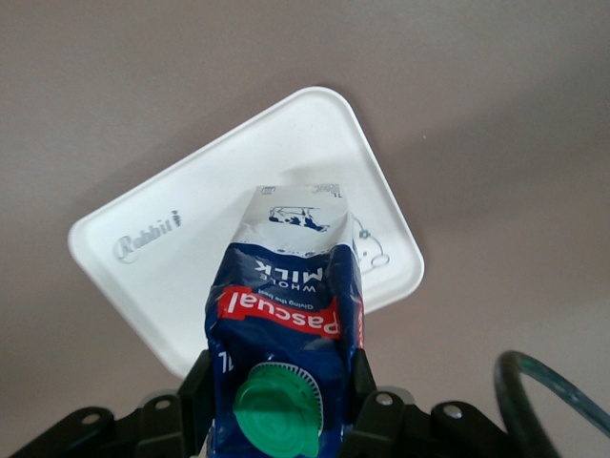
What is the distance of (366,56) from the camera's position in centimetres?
29.7

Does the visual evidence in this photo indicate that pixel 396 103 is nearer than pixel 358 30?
No

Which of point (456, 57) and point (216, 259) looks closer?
point (456, 57)

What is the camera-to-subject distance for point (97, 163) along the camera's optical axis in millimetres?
341

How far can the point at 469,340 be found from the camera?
1.315 ft

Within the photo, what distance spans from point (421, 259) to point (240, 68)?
0.785 ft

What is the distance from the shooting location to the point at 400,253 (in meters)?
0.359

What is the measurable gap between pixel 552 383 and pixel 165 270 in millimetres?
444

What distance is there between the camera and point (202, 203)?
34.7 cm

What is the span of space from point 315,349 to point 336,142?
0.217m

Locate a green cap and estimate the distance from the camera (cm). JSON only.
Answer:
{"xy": [279, 409], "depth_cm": 13.1}

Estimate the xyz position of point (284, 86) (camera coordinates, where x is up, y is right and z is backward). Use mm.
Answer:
(121, -19, -308)

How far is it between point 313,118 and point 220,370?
228mm

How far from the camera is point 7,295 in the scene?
0.401 m

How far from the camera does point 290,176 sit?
13.09 inches

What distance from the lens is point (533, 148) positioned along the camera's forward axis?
319 millimetres

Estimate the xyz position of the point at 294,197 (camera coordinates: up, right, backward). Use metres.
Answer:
(0.025, -0.010, -0.277)

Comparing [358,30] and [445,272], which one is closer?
[358,30]
